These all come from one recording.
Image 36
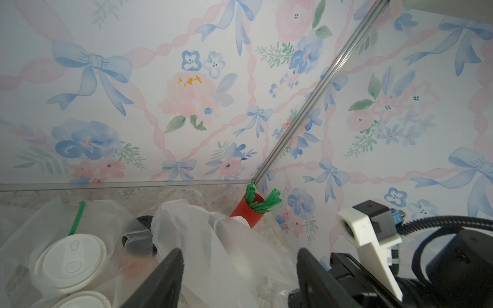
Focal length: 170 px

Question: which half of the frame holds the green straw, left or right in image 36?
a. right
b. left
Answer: b

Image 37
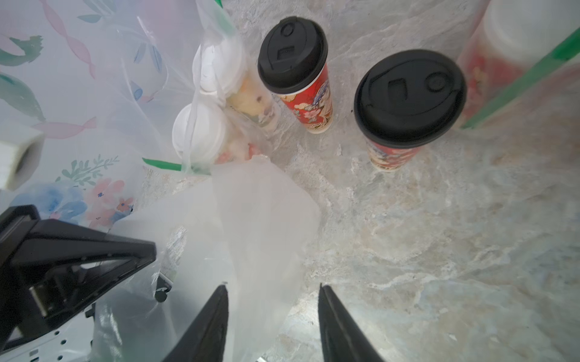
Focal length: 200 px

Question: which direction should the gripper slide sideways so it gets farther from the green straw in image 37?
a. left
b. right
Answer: a

